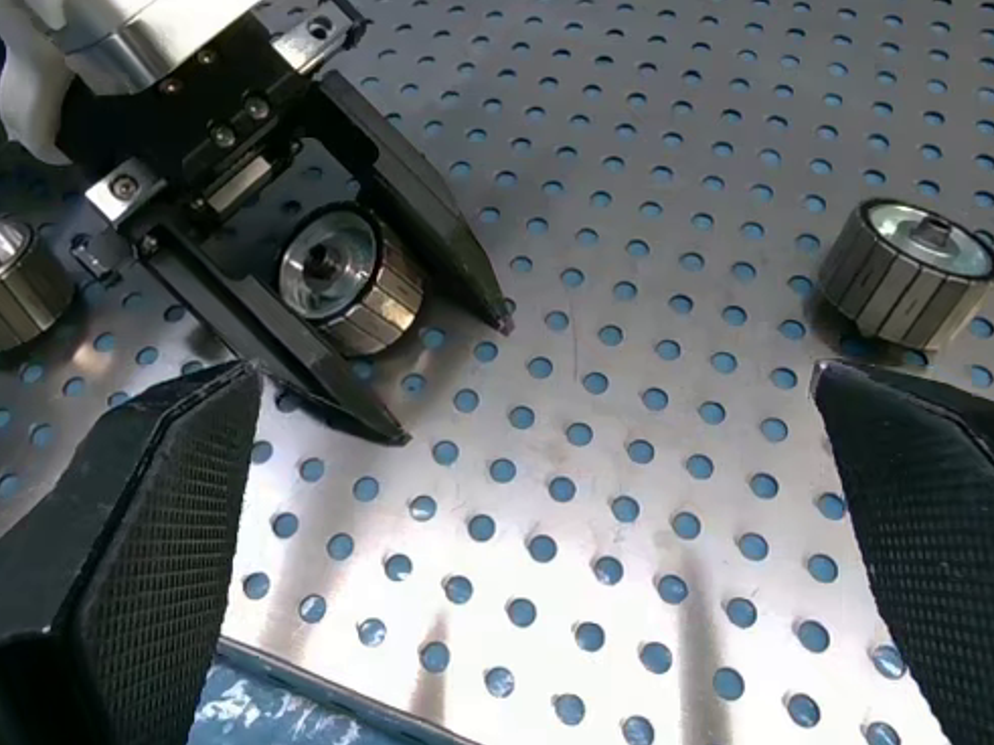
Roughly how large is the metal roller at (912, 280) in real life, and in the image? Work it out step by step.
Physical span ≈ 3.6 cm
Opposite edges: (844, 228), (966, 321)
Span in the image = √((966 - 844)² + (321 - 228)²) = 153 px
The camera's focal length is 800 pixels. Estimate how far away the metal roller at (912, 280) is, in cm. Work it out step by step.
Depth = focal length × physical span / span in the image = 800 × 3.6 / 153 = 18.8 cm
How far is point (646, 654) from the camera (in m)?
0.170
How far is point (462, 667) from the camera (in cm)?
17.1
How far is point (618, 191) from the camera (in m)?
0.249
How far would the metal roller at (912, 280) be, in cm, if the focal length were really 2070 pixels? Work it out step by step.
Depth = focal length × physical span / span in the image = 2070 × 3.6 / 153 = 48.7 cm
